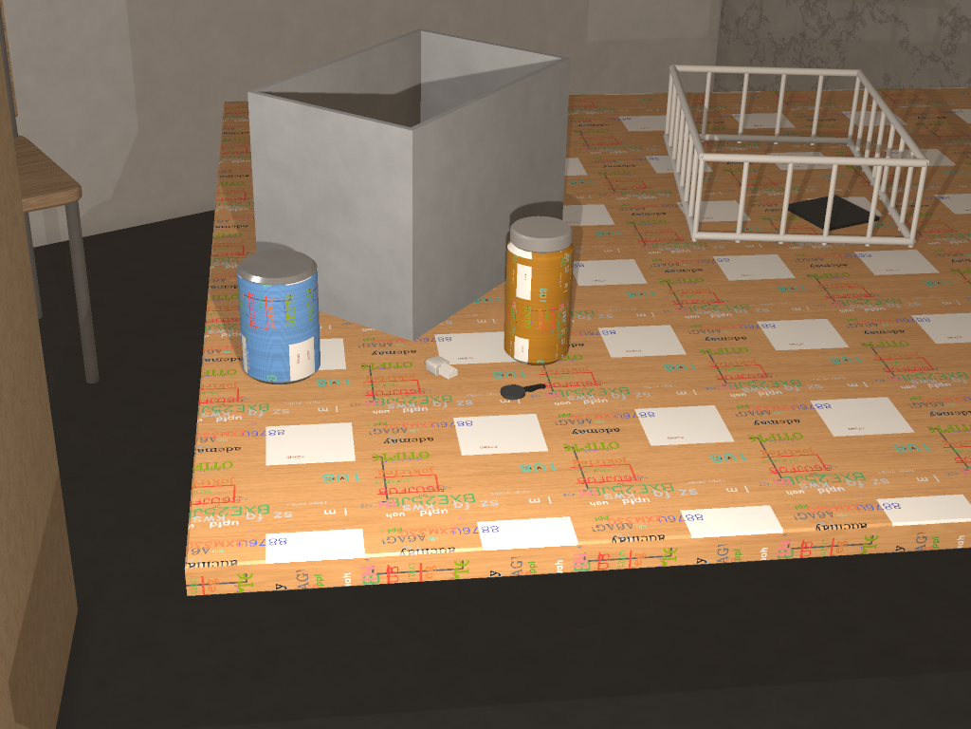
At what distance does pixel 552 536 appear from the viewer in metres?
1.15

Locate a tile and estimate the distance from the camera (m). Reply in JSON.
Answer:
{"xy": [840, 213], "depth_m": 1.766}

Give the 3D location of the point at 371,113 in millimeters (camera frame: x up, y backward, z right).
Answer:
(281, -1614, -128)

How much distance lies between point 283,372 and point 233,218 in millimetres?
425

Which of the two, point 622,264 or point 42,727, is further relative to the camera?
point 42,727

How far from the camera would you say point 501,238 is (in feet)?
5.07

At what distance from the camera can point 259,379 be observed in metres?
1.36

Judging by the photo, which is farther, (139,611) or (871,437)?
(139,611)

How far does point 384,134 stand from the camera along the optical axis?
53.63 inches

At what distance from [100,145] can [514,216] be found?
2591 millimetres

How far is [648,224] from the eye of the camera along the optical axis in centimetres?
173.1

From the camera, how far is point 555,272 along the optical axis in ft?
4.45

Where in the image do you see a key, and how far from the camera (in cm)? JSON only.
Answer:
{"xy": [519, 390], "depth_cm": 135.3}

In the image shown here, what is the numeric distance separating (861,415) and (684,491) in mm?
225

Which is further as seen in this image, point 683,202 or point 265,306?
point 683,202

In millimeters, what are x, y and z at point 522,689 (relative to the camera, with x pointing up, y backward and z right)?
(-530, -2353, 60)

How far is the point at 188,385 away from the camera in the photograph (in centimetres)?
322.8

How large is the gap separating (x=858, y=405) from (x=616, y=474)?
0.27 metres

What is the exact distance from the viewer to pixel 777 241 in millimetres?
1686
